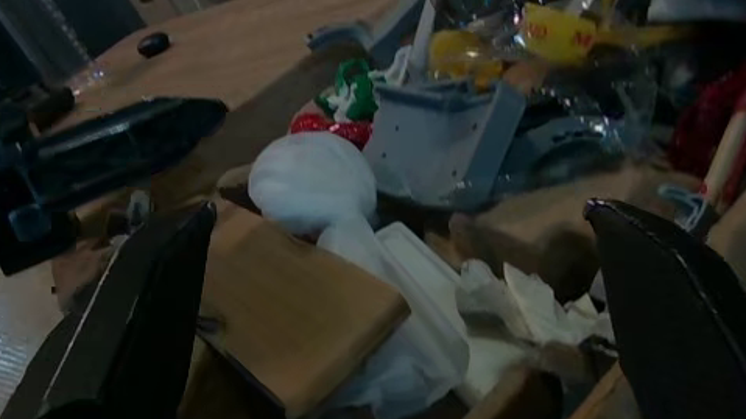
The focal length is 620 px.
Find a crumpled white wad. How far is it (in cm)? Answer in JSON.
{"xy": [313, 184], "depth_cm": 20.6}
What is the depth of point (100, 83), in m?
0.87
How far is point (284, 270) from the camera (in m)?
0.18
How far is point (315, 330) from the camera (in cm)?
14.8
